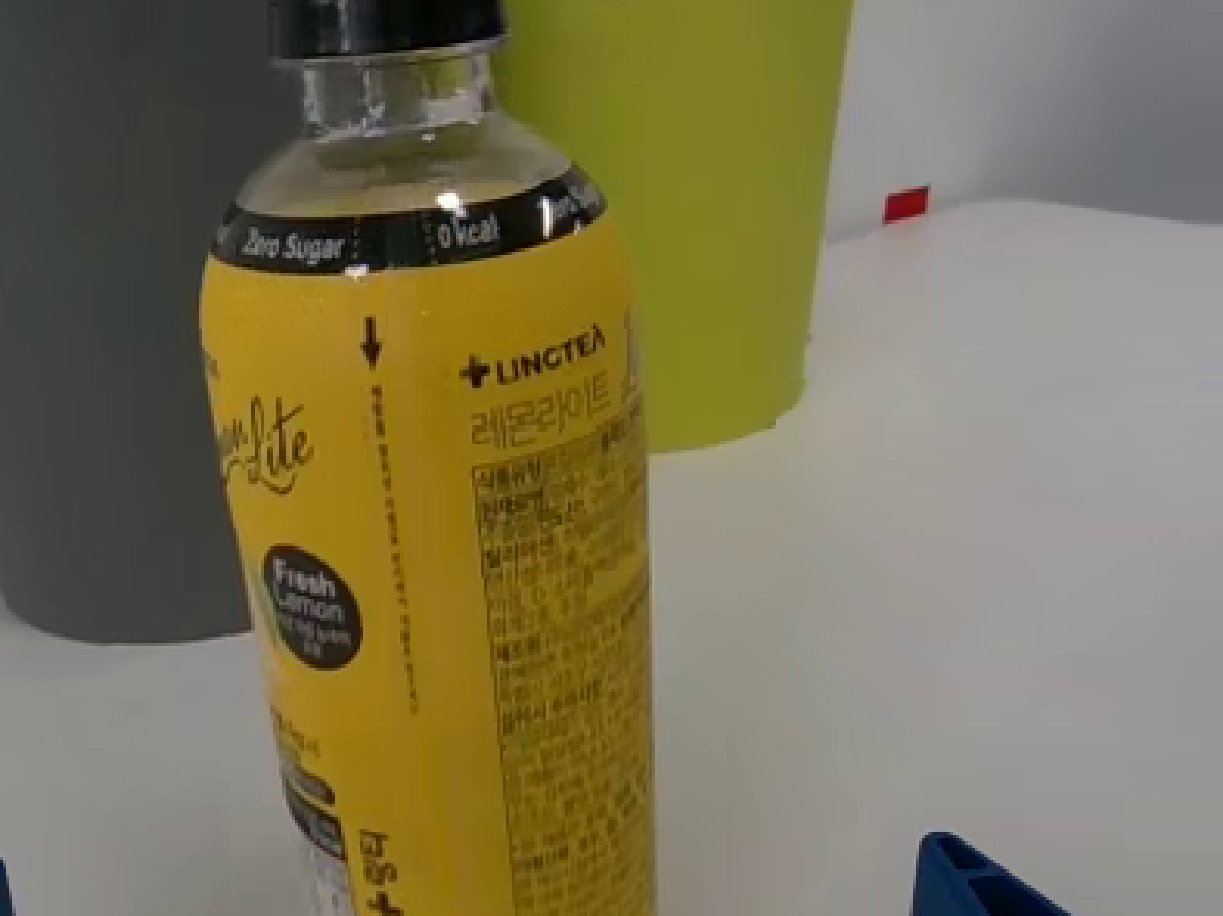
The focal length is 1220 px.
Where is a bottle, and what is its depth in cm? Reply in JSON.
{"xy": [423, 374], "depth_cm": 14.8}
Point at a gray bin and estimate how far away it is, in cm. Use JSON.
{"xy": [35, 116], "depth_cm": 30.4}
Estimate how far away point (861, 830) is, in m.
0.284
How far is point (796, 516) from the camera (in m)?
0.428
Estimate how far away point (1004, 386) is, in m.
0.516
